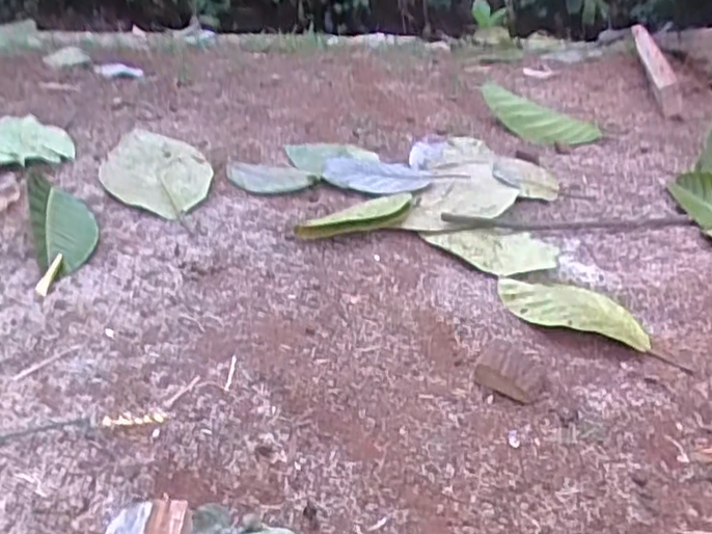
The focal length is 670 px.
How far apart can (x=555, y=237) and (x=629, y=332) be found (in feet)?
0.648

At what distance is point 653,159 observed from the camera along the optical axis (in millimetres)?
1076

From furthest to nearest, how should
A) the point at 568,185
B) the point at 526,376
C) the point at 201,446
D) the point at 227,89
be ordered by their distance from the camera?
the point at 227,89 > the point at 568,185 > the point at 526,376 > the point at 201,446

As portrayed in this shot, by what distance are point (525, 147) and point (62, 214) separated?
0.692m

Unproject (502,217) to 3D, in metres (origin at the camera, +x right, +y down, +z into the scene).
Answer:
(0.188, -0.063, 0.864)

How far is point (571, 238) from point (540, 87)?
1.874 feet

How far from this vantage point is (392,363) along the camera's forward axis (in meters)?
0.650

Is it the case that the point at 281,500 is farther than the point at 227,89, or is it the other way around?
the point at 227,89

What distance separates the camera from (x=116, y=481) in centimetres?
52.3

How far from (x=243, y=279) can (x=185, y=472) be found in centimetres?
25.8

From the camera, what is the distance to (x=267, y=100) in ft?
3.771

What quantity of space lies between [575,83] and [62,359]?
3.771 ft

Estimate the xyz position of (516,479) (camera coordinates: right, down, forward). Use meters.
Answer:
(0.129, 0.171, 0.543)

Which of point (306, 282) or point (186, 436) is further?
point (306, 282)

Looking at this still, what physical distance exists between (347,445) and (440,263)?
0.289 meters

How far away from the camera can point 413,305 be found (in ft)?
2.363

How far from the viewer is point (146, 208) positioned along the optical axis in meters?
0.834

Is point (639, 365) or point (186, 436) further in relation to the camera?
point (639, 365)

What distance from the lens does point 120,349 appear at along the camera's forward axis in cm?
64.3

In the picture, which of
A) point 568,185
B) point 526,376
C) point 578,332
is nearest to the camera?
point 526,376

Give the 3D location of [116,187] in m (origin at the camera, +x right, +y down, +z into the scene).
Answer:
(-0.310, -0.103, 0.872)

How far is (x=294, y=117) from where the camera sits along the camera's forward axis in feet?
3.603

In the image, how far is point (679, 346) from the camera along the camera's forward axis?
688 mm
